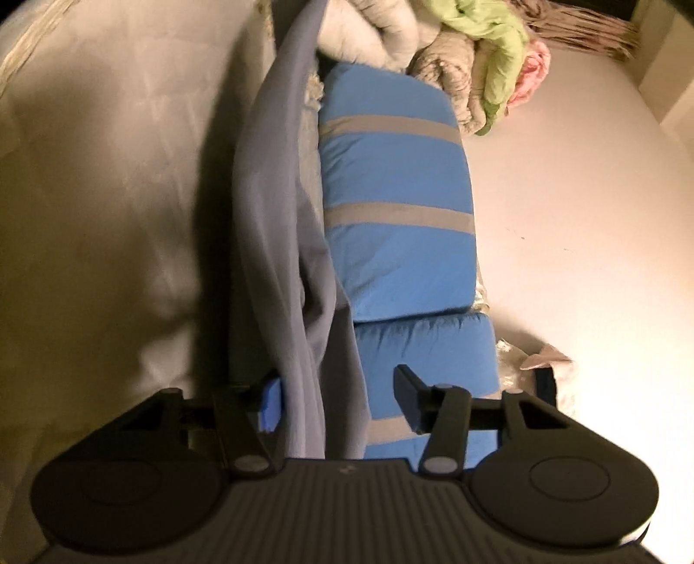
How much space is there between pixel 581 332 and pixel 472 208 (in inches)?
23.83

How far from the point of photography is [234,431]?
0.067 m

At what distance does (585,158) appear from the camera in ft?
3.041

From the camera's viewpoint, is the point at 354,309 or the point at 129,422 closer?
the point at 129,422

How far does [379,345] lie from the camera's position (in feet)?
1.826

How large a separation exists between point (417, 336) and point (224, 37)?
529 mm

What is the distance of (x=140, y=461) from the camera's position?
49 millimetres

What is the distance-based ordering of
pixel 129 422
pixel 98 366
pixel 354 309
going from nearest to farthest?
pixel 129 422 → pixel 98 366 → pixel 354 309

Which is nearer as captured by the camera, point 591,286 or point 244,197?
point 244,197

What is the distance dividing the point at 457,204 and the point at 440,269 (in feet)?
0.489

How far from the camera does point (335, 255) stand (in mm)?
584

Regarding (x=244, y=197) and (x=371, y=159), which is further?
(x=371, y=159)

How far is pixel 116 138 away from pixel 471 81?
1.002 m

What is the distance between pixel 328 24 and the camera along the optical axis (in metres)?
0.473

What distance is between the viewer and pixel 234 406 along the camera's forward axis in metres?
0.079

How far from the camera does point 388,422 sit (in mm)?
517

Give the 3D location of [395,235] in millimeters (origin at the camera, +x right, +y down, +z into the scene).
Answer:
(95, -106, 584)

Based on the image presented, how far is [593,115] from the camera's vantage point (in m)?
0.951

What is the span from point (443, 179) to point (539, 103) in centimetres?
93.0

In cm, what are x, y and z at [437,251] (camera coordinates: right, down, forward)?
(17.9, -8.0, 60.0)

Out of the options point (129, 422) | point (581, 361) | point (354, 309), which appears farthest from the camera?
point (581, 361)

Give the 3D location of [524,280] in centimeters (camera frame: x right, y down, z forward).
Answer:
(56.8, -4.1, 90.3)

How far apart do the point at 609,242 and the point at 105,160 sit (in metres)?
1.302
